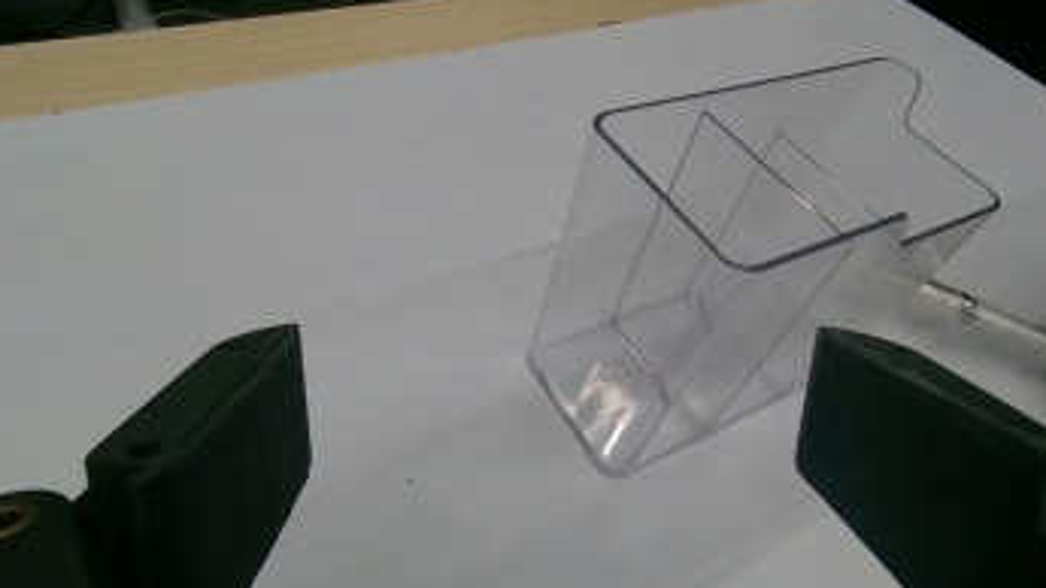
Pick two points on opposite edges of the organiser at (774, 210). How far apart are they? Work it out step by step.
Actual span ≈ 15.4 cm
Opposite edges: (532, 359), (908, 119)
Apparent span = √((908 − 532)² + (359 − 119)²) = 446 px
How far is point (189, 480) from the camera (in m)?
0.07
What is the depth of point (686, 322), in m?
0.16
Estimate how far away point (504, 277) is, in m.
0.27
